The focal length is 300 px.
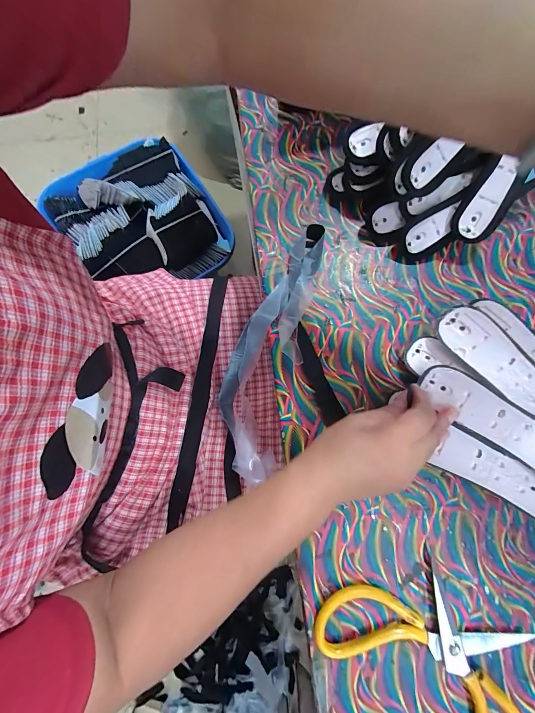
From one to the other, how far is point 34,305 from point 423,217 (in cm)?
38.6

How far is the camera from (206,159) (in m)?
1.225

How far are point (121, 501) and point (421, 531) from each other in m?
0.322

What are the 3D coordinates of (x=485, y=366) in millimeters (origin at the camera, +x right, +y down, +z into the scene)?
(219, 10, 300)

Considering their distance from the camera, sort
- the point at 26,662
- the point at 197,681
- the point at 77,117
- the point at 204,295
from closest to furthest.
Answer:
the point at 26,662, the point at 204,295, the point at 197,681, the point at 77,117

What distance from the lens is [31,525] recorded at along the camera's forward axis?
18.4cm

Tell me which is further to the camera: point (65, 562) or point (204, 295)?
point (204, 295)

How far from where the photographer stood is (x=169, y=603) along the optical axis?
0.240 meters

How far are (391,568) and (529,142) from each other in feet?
1.169

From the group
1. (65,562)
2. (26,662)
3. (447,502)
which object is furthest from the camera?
(65,562)

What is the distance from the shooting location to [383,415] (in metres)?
0.268

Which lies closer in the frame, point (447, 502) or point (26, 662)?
point (26, 662)

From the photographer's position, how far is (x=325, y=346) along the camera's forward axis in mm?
348

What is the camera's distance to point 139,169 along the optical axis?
1045 mm

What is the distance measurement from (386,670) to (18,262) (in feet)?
1.467

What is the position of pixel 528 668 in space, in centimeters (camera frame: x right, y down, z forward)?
(23.8, 28.4, 27.2)

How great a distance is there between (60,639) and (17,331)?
0.677 ft

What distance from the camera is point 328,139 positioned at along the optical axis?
0.421 metres

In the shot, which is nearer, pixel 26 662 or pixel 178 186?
pixel 26 662

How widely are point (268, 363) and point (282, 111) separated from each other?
1.214ft

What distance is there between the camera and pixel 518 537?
29.8 cm

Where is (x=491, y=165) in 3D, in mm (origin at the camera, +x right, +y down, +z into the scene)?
(244, -209, 325)

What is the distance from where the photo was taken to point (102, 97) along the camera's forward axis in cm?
128.9
